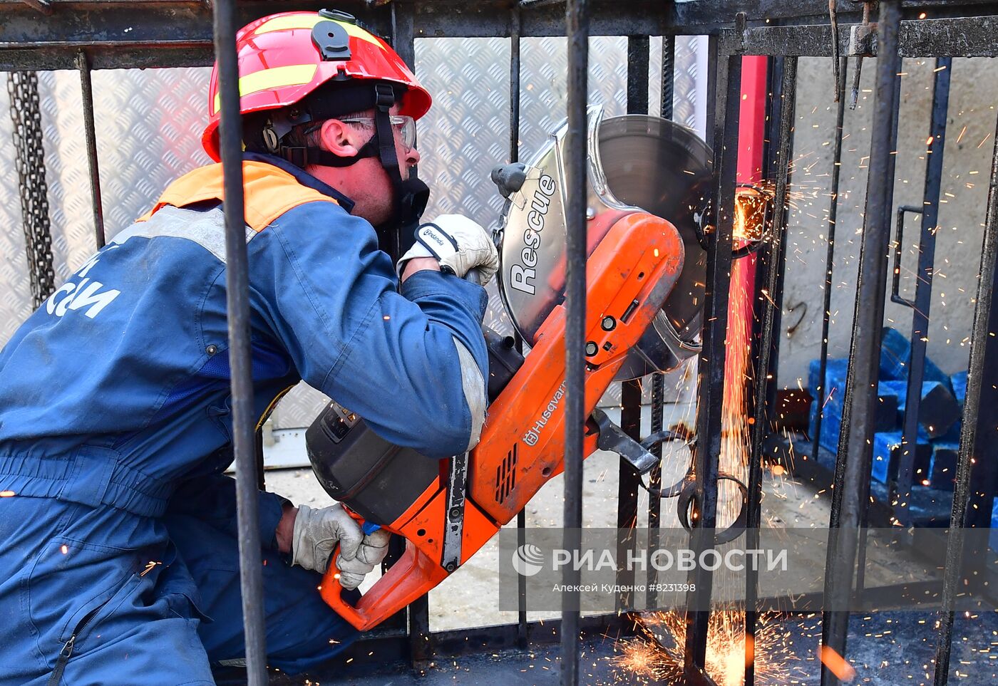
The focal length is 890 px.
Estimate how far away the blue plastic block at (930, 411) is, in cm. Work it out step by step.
Endpoints: (878, 394), (951, 394)
Physical size ~ 31.7 cm
Apparent size = 951 - 878 = 73 px
Distance from the camera = focal length * physical size / apparent size = 890 * 31.7 / 73 = 386.5 cm
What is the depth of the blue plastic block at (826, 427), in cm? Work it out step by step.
Endpoints: (812, 400), (835, 453)
Physical size ~ 29.1 cm
Apparent size = sqrt((835 - 812)**2 + (453 - 400)**2) = 58 px
Distance from the camera = focal length * physical size / apparent size = 890 * 29.1 / 58 = 446.5 cm
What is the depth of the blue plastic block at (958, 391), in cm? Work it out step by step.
Endpoints: (960, 371), (960, 406)
Physical size ~ 16.3 cm
Apparent size = 406 - 371 = 35 px
Distance from the camera = focal length * physical size / apparent size = 890 * 16.3 / 35 = 414.5 cm
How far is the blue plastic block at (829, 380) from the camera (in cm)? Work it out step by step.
Endpoints: (808, 377), (846, 377)
Physical size ~ 20.0 cm
Apparent size = 846 - 808 = 38 px
Distance from the camera = focal length * physical size / apparent size = 890 * 20.0 / 38 = 468.4 cm
